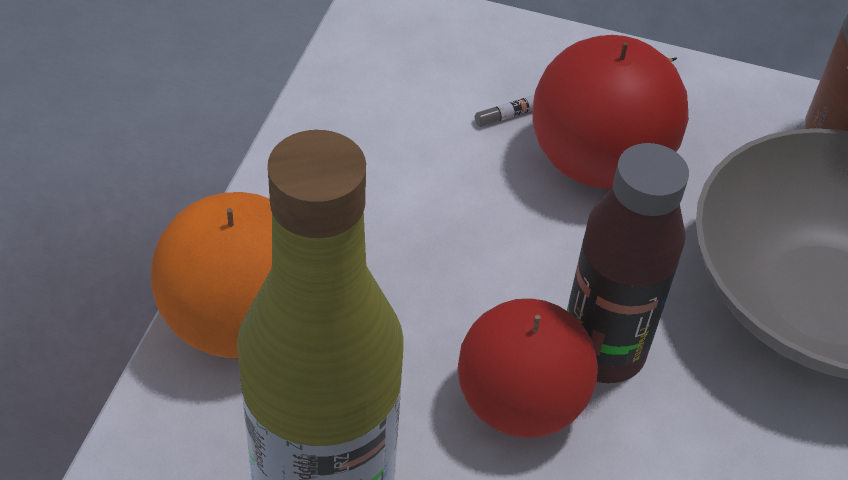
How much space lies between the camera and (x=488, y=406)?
561 mm

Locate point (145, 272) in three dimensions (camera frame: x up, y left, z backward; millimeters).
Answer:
(-39, 331, -1494)

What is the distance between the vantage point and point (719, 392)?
0.614 metres

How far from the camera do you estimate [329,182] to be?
14.89 inches

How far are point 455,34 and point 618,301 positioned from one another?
268 millimetres

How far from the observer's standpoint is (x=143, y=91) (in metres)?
1.689

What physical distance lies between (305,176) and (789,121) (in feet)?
1.447

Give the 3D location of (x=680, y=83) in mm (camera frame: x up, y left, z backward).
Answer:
(82, -135, -661)

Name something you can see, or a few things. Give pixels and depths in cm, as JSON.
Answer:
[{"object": "bottle", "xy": [630, 259], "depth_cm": 54.3}]

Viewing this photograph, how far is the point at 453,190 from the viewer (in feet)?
2.264

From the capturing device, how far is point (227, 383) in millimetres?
603

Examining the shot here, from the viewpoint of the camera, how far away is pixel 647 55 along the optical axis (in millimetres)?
656

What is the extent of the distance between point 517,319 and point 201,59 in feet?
4.116

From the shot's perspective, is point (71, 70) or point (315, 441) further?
point (71, 70)

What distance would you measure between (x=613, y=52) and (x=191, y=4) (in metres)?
1.256

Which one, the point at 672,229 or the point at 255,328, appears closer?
the point at 255,328

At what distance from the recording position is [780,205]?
2.219ft

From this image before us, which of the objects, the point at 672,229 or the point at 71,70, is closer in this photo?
the point at 672,229
